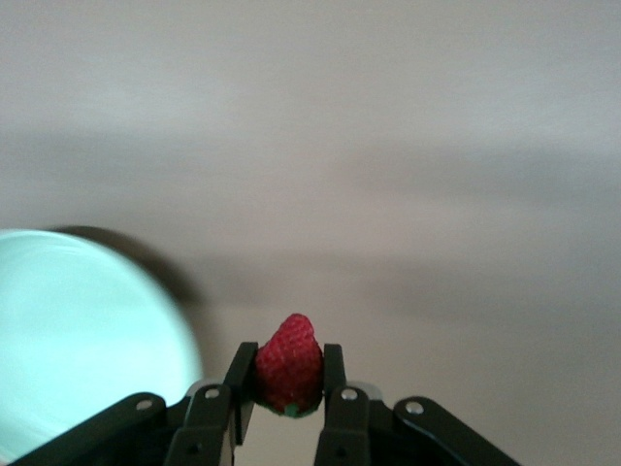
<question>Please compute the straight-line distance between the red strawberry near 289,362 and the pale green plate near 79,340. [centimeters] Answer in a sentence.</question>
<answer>The vector from the red strawberry near 289,362 to the pale green plate near 79,340 has a length of 22.6 cm.</answer>
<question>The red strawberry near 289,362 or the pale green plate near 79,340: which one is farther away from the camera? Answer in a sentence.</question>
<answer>Of the pair the red strawberry near 289,362 and the pale green plate near 79,340, the one farther out is the pale green plate.</answer>
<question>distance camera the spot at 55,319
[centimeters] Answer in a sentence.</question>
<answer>The spot at 55,319 lies at roughly 28.0 cm from the camera.</answer>
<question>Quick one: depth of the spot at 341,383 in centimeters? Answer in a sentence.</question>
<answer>The distance between the lens and the spot at 341,383 is 12.7 cm.</answer>
